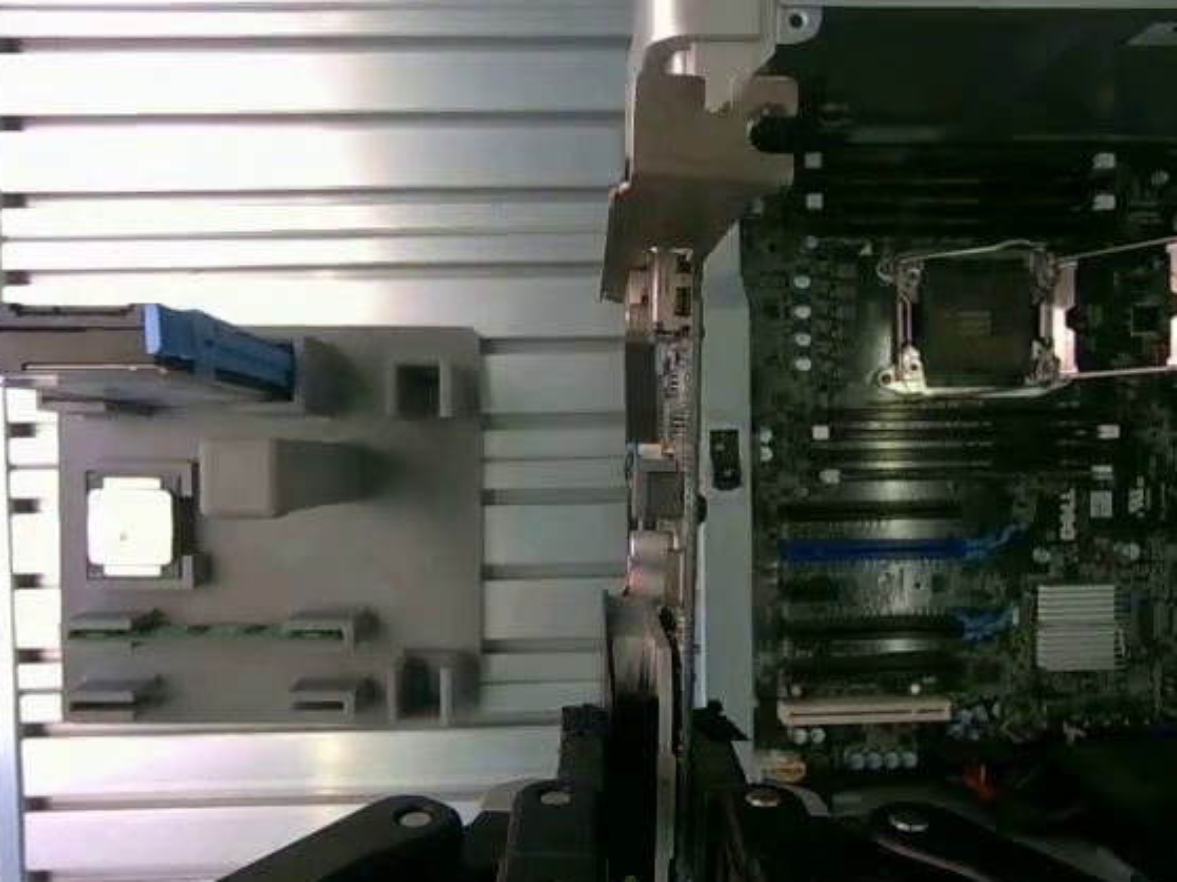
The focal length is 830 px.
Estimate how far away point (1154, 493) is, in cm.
43.0
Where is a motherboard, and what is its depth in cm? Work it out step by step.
Pixel: (994, 354)
Endpoints: (985, 161), (1003, 741)
Span in the image = sqrt((1003 - 985)**2 + (741 - 161)**2) = 580 px
Actual span ~ 30.1 cm
Depth = focal length * actual span / span in the image = 830 * 30.1 / 580 = 43.1 cm
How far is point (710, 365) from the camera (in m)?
0.272
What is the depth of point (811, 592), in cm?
42.7
